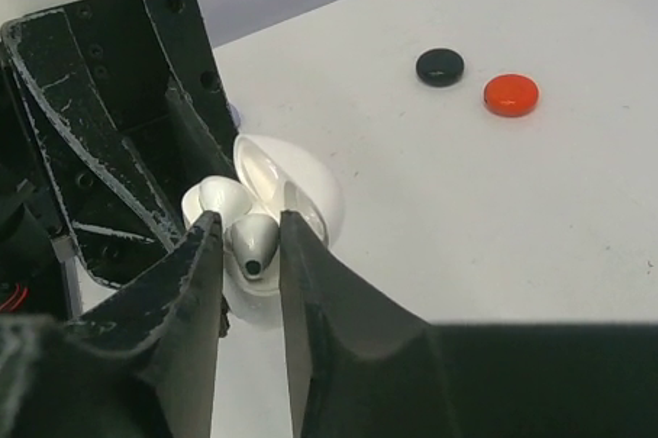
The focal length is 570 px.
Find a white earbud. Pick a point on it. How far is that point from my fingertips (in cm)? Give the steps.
Where the fingertips would meet: pixel (251, 223), depth: about 14.9 cm
White earbud: pixel (252, 232), depth: about 14.5 cm
Forward = object depth - fingertip depth = 14.5 - 14.9 = -0.4 cm
Right of the fingertips: about 0.0 cm
Down from the fingertips: about 0.2 cm
Total distance = sqrt(forward^2 + right^2 + down^2) = sqrt((-0.4)^2 + 0.0^2 + 0.2^2) = 0.4 cm
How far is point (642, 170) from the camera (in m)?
0.464
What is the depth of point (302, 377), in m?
0.086
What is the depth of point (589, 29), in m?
0.603
